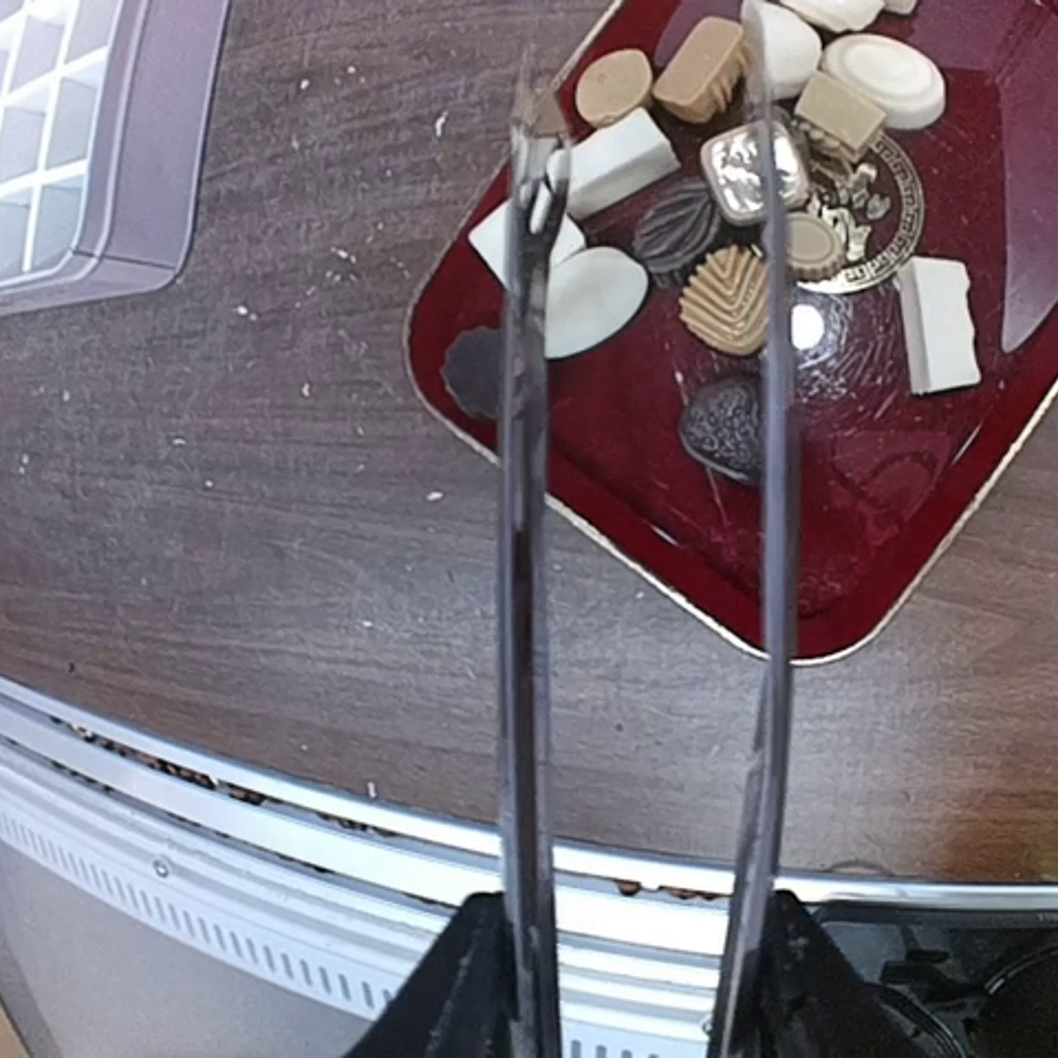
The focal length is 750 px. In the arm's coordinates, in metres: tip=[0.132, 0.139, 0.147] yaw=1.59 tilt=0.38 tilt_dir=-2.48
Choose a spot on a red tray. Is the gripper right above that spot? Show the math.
Red tray: pixel (1052, 170)
Going straight down, the gripper lands at: (735, 648)
Offset right in the image ≈ 0.102 m
Offset up in the image ≈ 0.147 m
Image right, in the arm's axes = (cos(yaw), sin(yaw)) = (cos(1.59), sin(1.59)) = (-0.019, 1.000)
Image up, in the arm's axes = (-sin(yaw), cos(yaw)) = (-1.000, -0.019)
Move = offset right * image right + offset up * image up = 0.102 * (-0.019, 1.000) + 0.147 * (-1.000, -0.019) = (-0.149, 0.099) m
Goal = tip + move = (0.132, 0.139) + (-0.149, 0.099) = (-0.017, 0.238) m
Distance to move = sqrt((-0.149)^2 + 0.099^2) = 0.179 m
Lined up (within 0.02 m)? 0.179 >= 0.02, so no
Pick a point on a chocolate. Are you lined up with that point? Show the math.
Chocolate: pixel (679, 230)
Going straight down, the gripper lands at: (735, 648)
Offset right in the image ≈ -0.012 m
Offset up in the image ≈ 0.123 m
Image right, in the arm's axes = (cos(yaw), sin(yaw)) = (cos(1.59), sin(1.59)) = (-0.019, 1.000)
Image up, in the arm's axes = (-sin(yaw), cos(yaw)) = (-1.000, -0.019)
Move = offset right * image right + offset up * image up = -0.012 * (-0.019, 1.000) + 0.123 * (-1.000, -0.019) = (-0.123, -0.014) m
Goal = tip + move = (0.132, 0.139) + (-0.123, -0.014) = (0.009, 0.125) m
Distance to move = sqrt((-0.123)^2 + (-0.014)^2) = 0.124 m
Lined up (within 0.02 m)? 0.124 >= 0.02, so no
